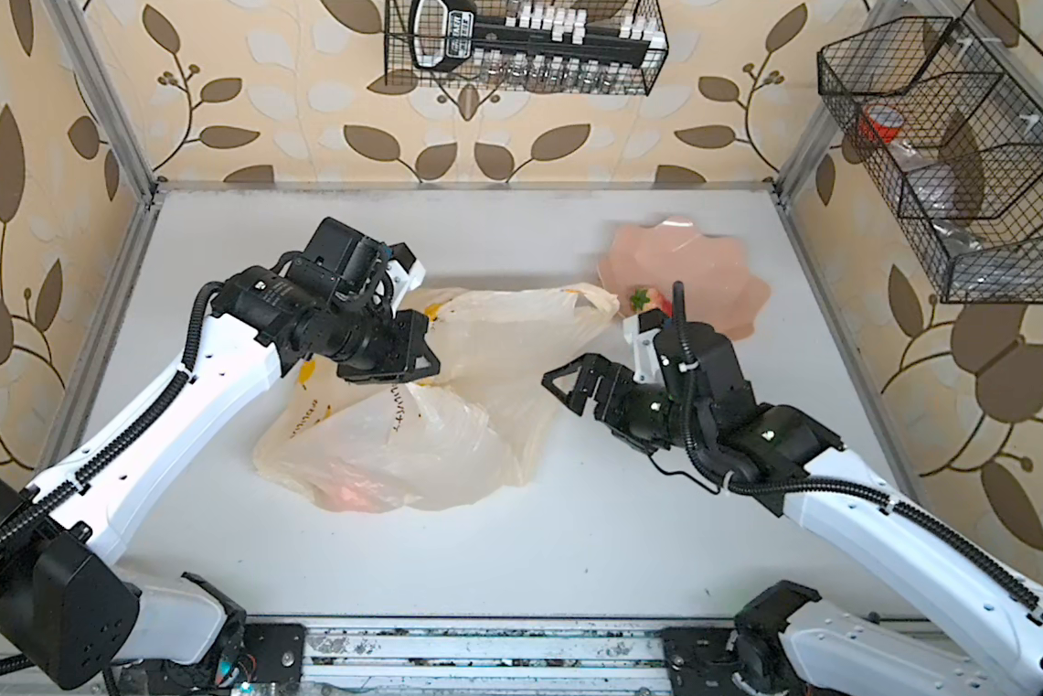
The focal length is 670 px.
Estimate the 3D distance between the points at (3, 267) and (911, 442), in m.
1.269
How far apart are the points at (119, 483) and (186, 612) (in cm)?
22.6
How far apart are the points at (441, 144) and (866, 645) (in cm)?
88.9
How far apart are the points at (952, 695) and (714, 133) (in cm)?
86.9
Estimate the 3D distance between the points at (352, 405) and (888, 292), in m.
0.824
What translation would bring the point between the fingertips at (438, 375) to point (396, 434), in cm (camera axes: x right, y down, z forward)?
-4.7, 6.6, 0.1
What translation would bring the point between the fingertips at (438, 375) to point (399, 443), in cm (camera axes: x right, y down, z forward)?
-4.3, 7.6, 0.5
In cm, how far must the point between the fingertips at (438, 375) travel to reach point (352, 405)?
11.0
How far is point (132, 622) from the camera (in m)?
0.464
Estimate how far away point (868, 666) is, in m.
0.557
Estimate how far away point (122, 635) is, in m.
0.456
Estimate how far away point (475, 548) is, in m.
0.836
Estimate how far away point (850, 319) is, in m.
1.099
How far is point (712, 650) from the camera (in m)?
0.755
